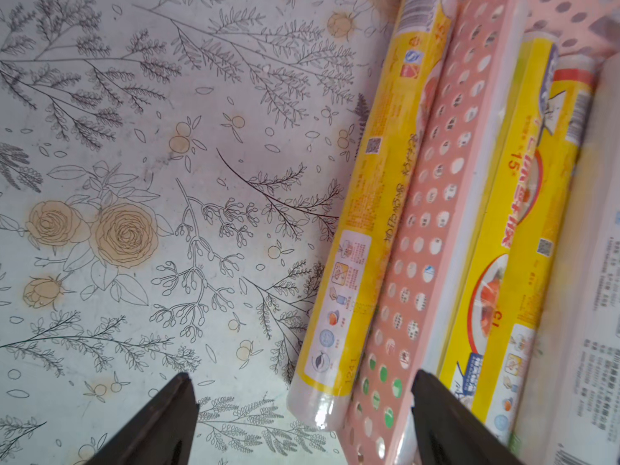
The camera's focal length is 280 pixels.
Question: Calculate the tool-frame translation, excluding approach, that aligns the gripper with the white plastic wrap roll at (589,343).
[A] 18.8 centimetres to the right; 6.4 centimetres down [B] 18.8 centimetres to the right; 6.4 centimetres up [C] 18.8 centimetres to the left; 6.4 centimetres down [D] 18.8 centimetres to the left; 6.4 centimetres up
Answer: [A] 18.8 centimetres to the right; 6.4 centimetres down

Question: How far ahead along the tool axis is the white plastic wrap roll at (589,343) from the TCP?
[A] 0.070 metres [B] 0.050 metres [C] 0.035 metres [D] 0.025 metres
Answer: [A] 0.070 metres

